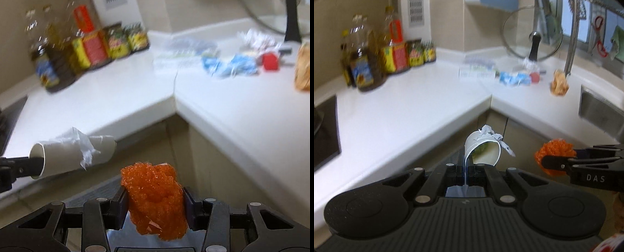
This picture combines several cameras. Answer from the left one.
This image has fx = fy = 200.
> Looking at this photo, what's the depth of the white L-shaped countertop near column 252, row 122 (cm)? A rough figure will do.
25 cm.
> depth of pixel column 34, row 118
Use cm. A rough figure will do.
48 cm.
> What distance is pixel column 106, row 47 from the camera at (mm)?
639 mm.
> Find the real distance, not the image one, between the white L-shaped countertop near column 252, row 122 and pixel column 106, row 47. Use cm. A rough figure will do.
55 cm.
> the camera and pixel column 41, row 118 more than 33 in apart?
Nope.
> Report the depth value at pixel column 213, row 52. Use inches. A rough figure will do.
18 in.
